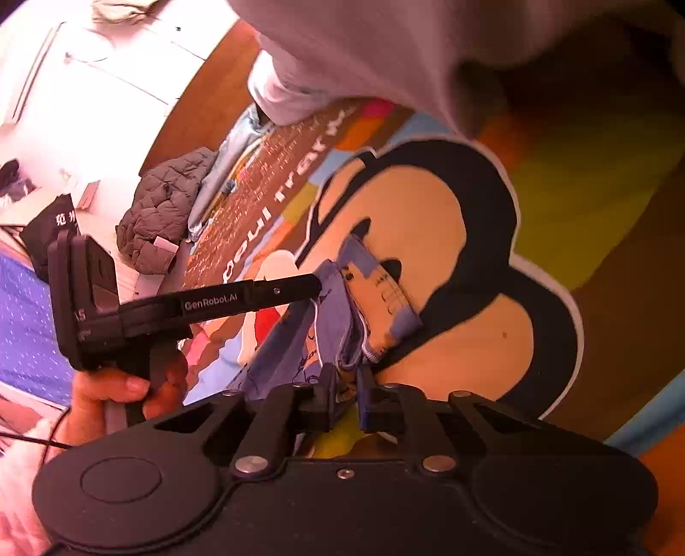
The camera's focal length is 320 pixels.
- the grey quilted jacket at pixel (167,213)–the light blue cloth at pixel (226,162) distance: 0.38m
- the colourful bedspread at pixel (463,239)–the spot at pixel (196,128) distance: 1.85m
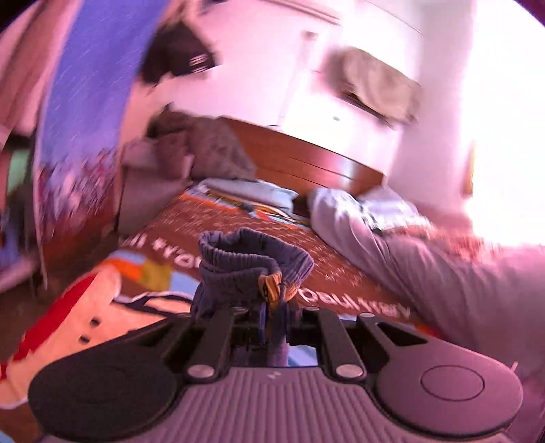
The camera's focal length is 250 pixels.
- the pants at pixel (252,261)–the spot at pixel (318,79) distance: 2.13m
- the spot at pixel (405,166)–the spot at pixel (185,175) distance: 1.71m
